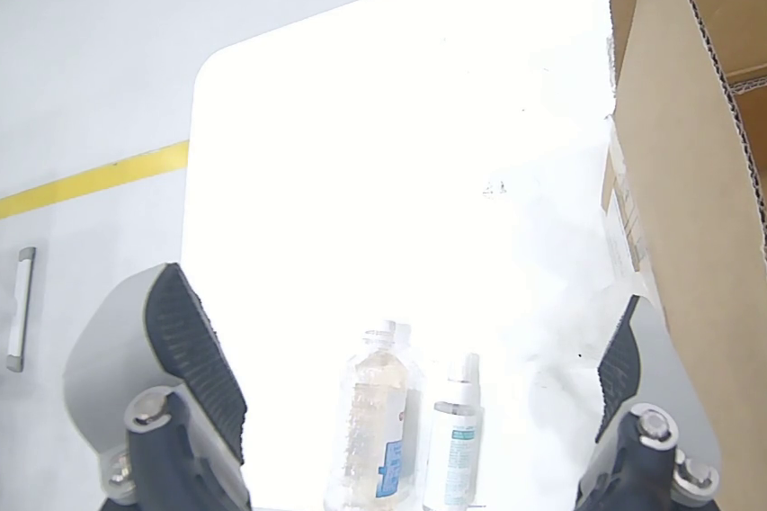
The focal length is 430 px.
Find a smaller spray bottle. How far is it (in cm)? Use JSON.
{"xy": [458, 449], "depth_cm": 36.8}
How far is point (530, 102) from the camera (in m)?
0.399
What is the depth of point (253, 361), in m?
0.486
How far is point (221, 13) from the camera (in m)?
1.406
